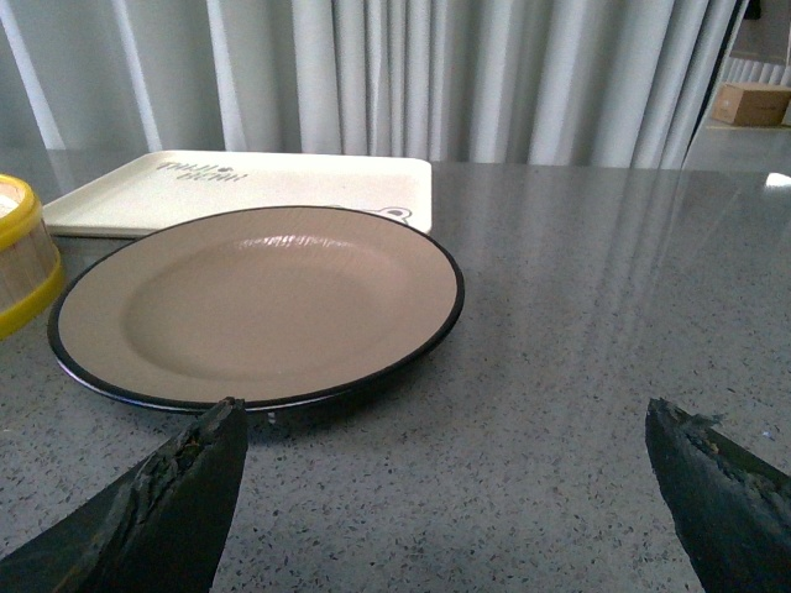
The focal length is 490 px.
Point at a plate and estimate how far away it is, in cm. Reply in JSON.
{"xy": [249, 303], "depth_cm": 32.0}
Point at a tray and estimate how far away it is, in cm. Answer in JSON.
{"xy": [235, 190], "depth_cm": 57.9}
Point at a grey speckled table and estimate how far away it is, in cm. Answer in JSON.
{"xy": [595, 308], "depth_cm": 36.1}
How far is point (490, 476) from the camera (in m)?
0.225
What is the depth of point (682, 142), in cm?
67.8
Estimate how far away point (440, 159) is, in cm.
71.5
